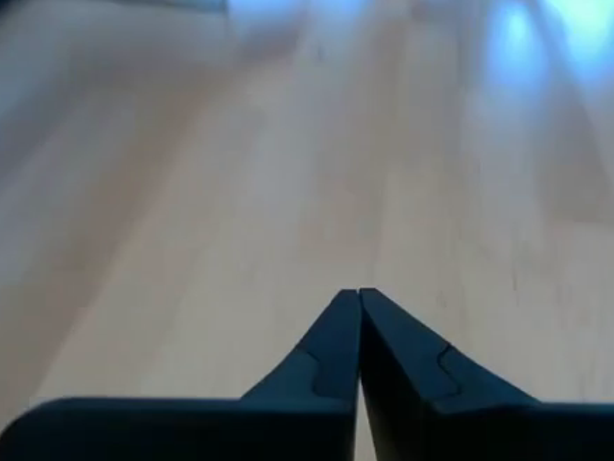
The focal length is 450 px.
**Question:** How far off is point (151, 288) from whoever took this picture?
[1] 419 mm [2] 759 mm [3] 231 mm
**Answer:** 3

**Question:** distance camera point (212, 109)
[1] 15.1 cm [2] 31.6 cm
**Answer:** 2

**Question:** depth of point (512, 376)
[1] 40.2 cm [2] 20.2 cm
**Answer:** 2

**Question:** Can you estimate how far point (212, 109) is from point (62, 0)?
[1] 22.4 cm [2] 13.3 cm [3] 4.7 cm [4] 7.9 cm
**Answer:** 1

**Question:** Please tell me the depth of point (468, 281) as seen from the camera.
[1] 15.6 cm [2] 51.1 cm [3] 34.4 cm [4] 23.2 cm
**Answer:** 4

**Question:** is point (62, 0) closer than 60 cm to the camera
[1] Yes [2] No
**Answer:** 1

